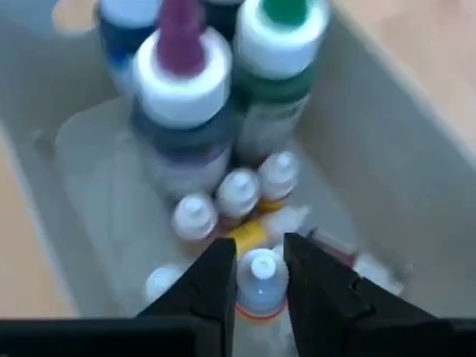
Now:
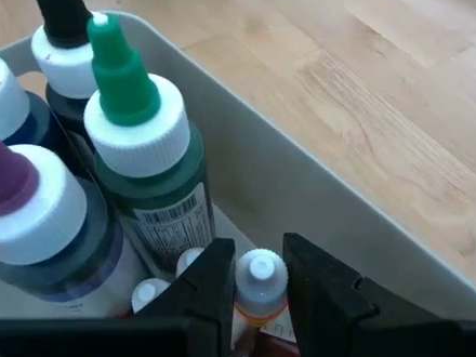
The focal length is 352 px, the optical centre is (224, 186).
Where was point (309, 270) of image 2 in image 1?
on the gripper
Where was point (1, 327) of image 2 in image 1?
on the gripper
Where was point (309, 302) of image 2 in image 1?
on the gripper
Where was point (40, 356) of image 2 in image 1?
on the gripper
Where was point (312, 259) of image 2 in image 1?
on the gripper
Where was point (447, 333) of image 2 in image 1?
on the gripper
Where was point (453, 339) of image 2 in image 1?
on the gripper
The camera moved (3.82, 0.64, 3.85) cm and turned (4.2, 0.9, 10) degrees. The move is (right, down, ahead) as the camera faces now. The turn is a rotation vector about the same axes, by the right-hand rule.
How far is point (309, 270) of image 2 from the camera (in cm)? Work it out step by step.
Same point in image 1: it moves with the camera, so can't triangulate
Depth by eye: about 8.0 cm
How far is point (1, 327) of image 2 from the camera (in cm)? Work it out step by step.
Same point in image 1: it moves with the camera, so can't triangulate
Depth by eye: about 3.5 cm
